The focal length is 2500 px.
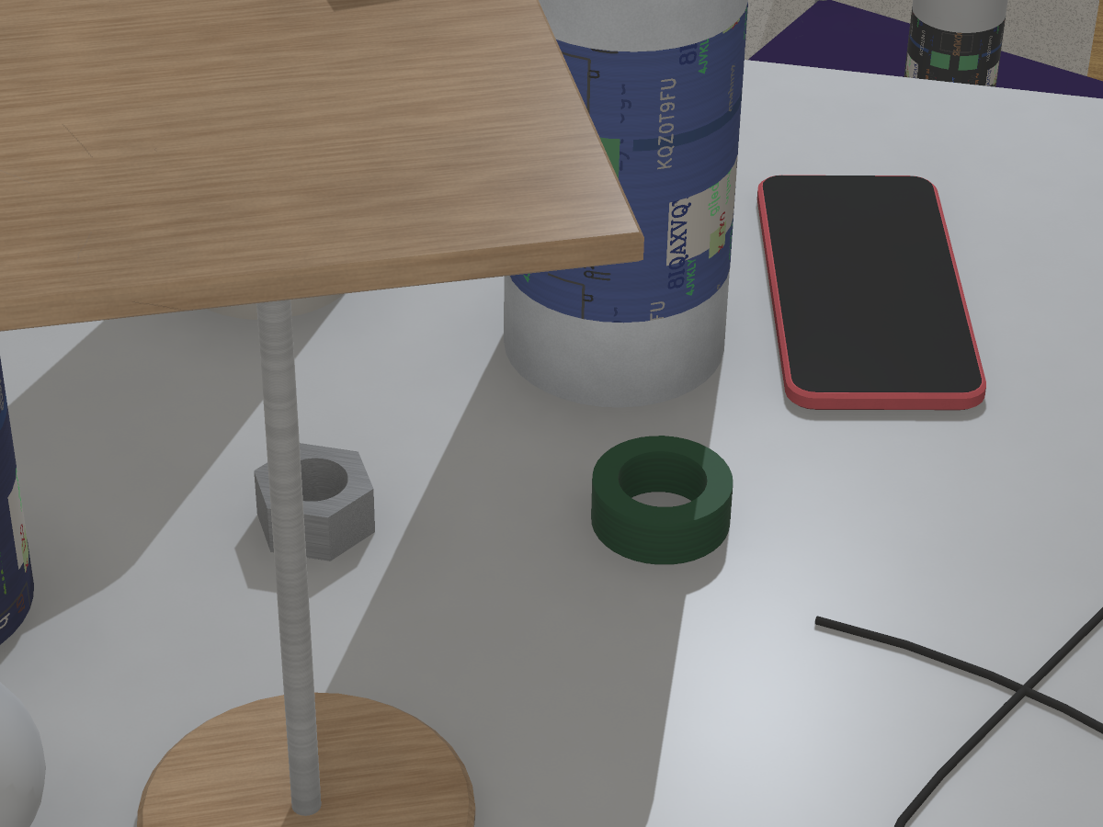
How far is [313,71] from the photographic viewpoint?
618 mm

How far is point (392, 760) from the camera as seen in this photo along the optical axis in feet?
2.618

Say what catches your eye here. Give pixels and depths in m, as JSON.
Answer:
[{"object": "nut", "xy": [325, 501], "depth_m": 0.882}]

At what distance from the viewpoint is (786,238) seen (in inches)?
41.06

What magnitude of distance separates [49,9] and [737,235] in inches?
18.42

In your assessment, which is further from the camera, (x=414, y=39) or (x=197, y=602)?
(x=197, y=602)

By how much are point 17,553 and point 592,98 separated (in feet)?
0.832

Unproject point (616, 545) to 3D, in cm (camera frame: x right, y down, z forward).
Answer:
(2.3, 4.7, 89.1)

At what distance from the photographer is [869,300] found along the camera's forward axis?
1007 mm

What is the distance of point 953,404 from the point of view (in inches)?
37.79

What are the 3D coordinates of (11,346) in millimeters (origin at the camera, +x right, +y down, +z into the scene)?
(-214, -26, 988)

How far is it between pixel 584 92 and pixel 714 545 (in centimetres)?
16.8

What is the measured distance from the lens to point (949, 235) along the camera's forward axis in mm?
1061

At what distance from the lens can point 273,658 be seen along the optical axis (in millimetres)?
847

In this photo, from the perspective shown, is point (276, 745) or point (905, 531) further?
point (905, 531)

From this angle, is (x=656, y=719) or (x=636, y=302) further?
(x=636, y=302)

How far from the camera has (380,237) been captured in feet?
1.832

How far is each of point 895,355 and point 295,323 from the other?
239 millimetres
